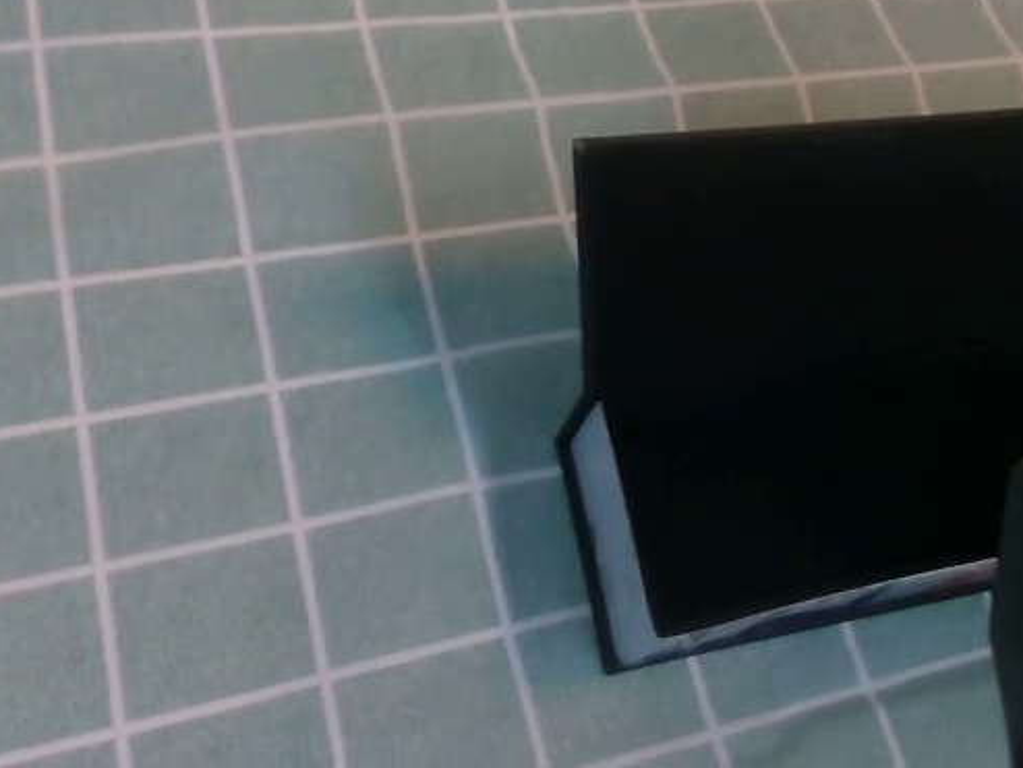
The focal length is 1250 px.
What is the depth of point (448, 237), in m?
0.389
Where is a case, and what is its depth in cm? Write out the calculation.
Location: (848, 373)
Endpoints: (814, 124), (871, 614)
Span in pixels = √((871 − 814)² + (614 − 124)²) = 493 px
Physical span ≈ 13.6 cm
Depth = focal length × physical span ÷ span in pixels = 1250 × 13.6 ÷ 493 = 34.5 cm
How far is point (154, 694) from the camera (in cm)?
31.1
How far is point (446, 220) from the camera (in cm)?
39.1
